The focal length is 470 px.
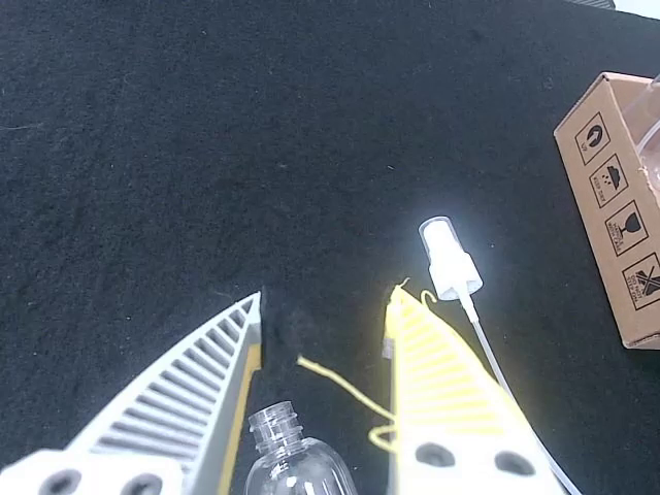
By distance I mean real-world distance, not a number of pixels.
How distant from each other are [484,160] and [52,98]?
0.27 meters

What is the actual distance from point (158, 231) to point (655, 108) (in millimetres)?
291

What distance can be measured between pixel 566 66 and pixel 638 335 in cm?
22.1

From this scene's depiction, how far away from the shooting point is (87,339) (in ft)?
0.69

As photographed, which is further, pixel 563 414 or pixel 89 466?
pixel 563 414

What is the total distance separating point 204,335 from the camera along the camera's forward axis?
0.360 ft

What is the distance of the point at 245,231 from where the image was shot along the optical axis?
0.822 feet

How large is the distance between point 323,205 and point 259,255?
4.9 centimetres

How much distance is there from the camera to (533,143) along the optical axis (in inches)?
12.47

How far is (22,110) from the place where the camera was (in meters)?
0.27

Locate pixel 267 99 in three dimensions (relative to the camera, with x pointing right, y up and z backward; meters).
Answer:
(-0.032, 0.090, -0.300)

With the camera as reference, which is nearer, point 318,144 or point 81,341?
point 81,341

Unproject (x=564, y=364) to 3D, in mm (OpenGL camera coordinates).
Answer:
(126, -63, -241)

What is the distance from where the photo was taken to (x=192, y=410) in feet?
0.29

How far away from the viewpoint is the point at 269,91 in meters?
0.30

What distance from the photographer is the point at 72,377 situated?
0.666 feet

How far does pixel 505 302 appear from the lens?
0.25m

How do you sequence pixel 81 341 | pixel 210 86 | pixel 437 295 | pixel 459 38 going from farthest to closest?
pixel 459 38
pixel 210 86
pixel 437 295
pixel 81 341

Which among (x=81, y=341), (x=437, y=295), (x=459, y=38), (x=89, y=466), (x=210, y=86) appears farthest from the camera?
(x=459, y=38)

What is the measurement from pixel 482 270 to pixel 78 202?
0.719ft

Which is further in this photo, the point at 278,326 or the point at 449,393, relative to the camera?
the point at 278,326

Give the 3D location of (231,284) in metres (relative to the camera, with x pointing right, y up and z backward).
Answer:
(-0.043, -0.022, -0.235)

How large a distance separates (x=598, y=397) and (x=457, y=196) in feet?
0.42
